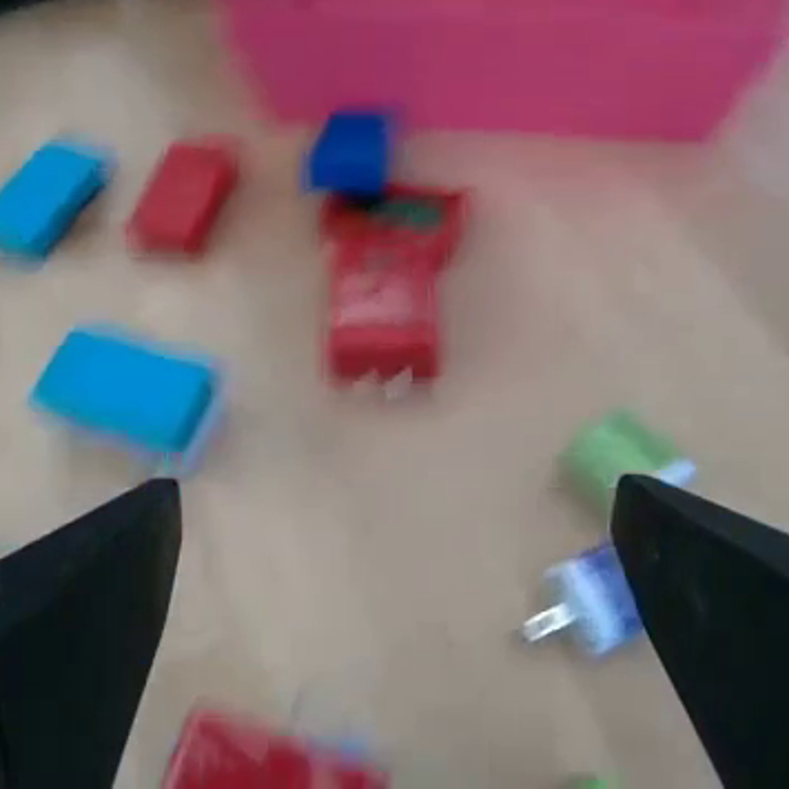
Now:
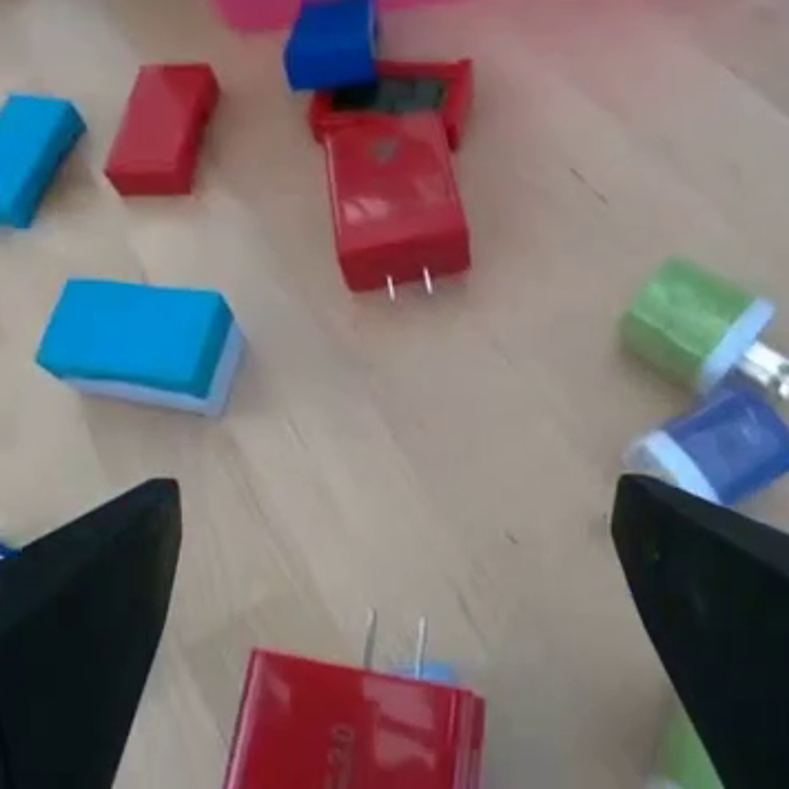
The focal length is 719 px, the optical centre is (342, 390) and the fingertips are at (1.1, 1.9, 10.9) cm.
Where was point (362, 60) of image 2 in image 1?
[373, 177]
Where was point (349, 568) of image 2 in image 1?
[283, 638]
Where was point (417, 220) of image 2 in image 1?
[400, 327]
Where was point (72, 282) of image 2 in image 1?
[78, 325]
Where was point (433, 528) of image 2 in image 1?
[366, 615]
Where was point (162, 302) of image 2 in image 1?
[156, 360]
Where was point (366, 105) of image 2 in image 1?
[373, 212]
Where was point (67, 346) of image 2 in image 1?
[61, 386]
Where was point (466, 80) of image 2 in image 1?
[460, 210]
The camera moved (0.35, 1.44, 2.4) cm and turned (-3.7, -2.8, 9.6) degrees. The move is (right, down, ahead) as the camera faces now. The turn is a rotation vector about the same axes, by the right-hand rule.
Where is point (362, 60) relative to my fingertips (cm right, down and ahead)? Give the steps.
Match in image 1: (373, 177)
Lens distortion: small
Corrected for the turn = (373, 177) rotated by (3.7, 2.8, -9.6) degrees = (368, 120)
Shift in y = 120 − 60 = 60 px
Pixels from centre = 120 − 390 = -270 px
Depth = (focal length × move down − pixels from centre × move ahead) ÷ shift = (719 × 1.44 − (-270) × 2.4) ÷ 60 = (1035.36 − (-648)) ÷ 60 = 1683.36 ÷ 60 = 28.1 cm
Right of the camera = (x − centre x) × depth ÷ focal length = (362 − 342) × 28.1 ÷ 719 = 0.8 cm
Down from the camera = (y − centre y) × depth ÷ focal length = (60 − 390) × 28.1 ÷ 719 = -12.9 cm
From the fingertips = (right, down, depth) − fingertips = (0.8, -12.9, 28.1) − (1.1, 1.9, 10.9) = (-0.3, -14.8, 17.2) cm
Is that point where the fingertips would close? no
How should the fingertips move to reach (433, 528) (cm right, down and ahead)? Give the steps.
Match in image 1: (366, 615)
Lens distortion: small
Corrected for the turn = (366, 615) rotated by (3.7, 2.8, -9.6) degrees = (433, 556)
Shift in y = 556 − 528 = 28 px
Pixels from centre = 556 − 390 = 166 px
Depth = (focal length × move down − pixels from centre × move ahead) ÷ shift = (719 × 1.44 − 166 × 2.4) ÷ 28 = (1035.36 − 398.4) ÷ 28 = 636.96 ÷ 28 = 22.7 cm
Right of the camera = (x − centre x) × depth ÷ focal length = (433 − 342) × 22.7 ÷ 719 = 2.9 cm
Down from the camera = (y − centre y) × depth ÷ focal length = (528 − 390) × 22.7 ÷ 719 = 4.4 cm
From the fingertips = (right, down, depth) − fingertips = (2.9, 4.4, 22.7) − (1.1, 1.9, 10.9) = (1.8, 2.5, 11.8) cm
Is that point where the fingertips would close? no
